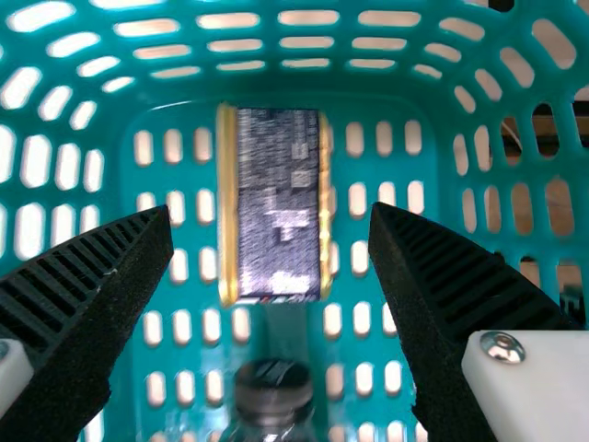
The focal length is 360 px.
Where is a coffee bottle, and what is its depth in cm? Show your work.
Location: (273, 389)
Endpoints: (234, 400), (312, 400)
Apparent span = 312 − 234 = 78 px
Physical span ≈ 4.5 cm
Depth = focal length × physical span / apparent span = 360 × 4.5 / 78 = 20.8 cm
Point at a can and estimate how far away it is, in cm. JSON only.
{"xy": [278, 205], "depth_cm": 17.4}
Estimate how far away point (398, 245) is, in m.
0.10
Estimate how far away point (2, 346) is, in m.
0.07
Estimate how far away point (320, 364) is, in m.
0.23
